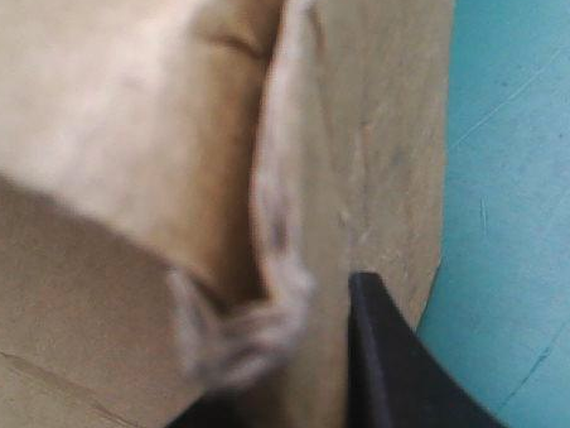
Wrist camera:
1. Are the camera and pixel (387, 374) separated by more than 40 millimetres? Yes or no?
Yes
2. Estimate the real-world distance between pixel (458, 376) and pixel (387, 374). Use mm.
144
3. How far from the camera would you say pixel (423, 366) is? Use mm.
87
